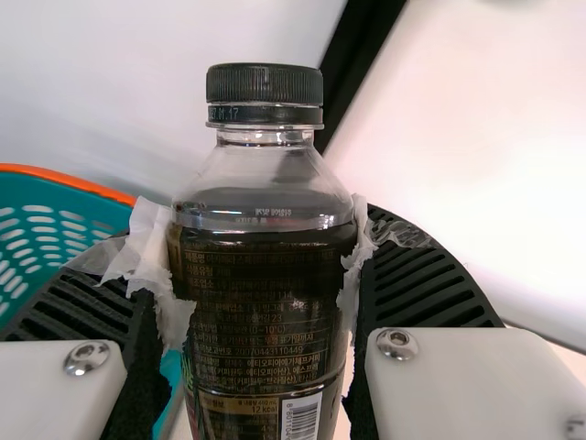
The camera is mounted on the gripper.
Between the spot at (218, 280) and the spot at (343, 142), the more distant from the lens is the spot at (343, 142).
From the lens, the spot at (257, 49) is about 329 millimetres away.
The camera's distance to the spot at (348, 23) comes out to 302 millimetres.
